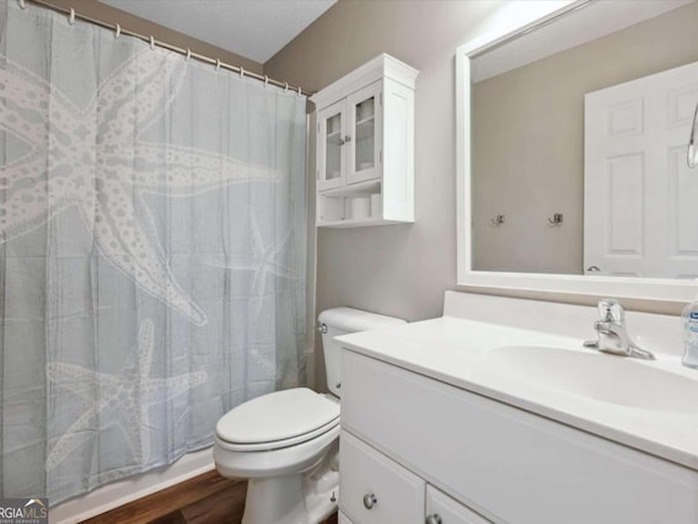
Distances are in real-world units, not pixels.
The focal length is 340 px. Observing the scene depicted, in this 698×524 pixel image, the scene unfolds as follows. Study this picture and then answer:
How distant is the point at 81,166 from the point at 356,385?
1332 mm

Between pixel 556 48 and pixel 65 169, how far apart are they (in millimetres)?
1744

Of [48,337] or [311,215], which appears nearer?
[48,337]

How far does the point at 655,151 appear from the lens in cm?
80

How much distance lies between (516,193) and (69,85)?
66.2 inches

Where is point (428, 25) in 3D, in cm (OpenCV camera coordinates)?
(32, -93, 131)

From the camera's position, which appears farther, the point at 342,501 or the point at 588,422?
the point at 342,501

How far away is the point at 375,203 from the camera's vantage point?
1.36 metres

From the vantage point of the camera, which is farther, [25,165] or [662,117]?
[25,165]

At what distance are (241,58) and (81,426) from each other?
2279 mm

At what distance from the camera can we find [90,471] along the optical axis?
4.53 feet

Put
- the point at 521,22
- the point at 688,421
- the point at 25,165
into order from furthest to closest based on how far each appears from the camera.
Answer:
the point at 25,165, the point at 521,22, the point at 688,421

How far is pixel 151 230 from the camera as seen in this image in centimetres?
147

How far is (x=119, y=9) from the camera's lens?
1901mm

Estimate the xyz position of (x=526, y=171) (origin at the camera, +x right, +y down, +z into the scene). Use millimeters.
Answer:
(580, -294, 1065)

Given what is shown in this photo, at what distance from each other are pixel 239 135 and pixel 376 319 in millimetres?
1118

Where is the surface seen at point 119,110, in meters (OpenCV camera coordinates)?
(-0.92, -0.62, 1.41)

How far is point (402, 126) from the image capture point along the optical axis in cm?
133

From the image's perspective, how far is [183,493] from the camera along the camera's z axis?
4.97ft

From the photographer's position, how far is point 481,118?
1.17 meters

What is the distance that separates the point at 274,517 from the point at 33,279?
1202 mm

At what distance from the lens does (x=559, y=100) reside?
99 centimetres

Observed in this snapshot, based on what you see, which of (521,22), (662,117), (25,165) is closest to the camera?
(662,117)
